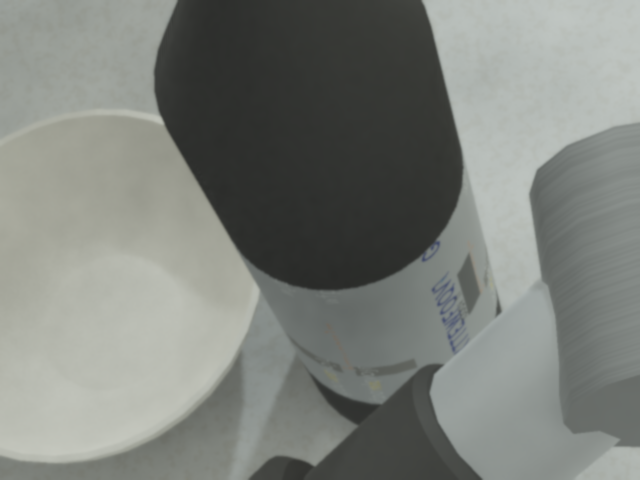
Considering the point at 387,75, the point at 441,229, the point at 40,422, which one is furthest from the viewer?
the point at 40,422

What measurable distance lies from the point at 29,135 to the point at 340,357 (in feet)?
0.671

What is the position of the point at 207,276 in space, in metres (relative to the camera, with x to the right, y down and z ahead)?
(-0.051, 0.017, 0.706)

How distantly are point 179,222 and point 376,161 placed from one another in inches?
10.54

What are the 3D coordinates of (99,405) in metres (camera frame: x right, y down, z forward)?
(-0.098, 0.074, 0.693)

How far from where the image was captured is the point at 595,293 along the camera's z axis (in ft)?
1.349

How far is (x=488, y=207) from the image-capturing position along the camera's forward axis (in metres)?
0.703

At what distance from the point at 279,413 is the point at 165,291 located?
0.266ft

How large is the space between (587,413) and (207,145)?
0.445ft

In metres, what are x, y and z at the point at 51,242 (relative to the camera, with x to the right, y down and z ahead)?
(-0.126, 0.001, 0.729)

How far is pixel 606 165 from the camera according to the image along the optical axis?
0.422m

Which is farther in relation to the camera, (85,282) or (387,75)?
(85,282)

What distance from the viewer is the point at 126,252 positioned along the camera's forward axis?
72.5 centimetres

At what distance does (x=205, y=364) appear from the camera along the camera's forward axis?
0.682 m

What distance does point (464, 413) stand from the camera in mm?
444

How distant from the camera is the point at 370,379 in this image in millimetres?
605

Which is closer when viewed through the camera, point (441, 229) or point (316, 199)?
point (316, 199)

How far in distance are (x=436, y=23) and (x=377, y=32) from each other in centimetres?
30.8

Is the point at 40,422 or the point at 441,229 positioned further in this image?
the point at 40,422

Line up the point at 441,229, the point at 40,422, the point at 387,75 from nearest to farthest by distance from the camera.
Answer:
1. the point at 387,75
2. the point at 441,229
3. the point at 40,422

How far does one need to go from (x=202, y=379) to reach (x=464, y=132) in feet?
0.552

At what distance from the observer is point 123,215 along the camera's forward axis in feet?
2.386

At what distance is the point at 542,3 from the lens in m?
0.743
